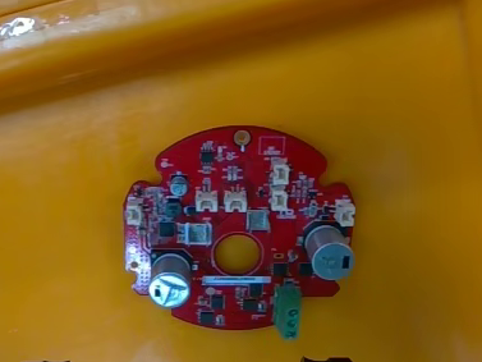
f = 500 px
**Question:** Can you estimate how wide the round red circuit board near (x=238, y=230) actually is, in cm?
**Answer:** 8.6 cm

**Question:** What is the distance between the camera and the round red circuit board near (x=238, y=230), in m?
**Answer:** 0.199 m

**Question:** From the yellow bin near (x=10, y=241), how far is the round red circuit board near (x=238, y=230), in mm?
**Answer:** 95 mm

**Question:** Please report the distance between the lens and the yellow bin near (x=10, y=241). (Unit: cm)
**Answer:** 21.0 cm

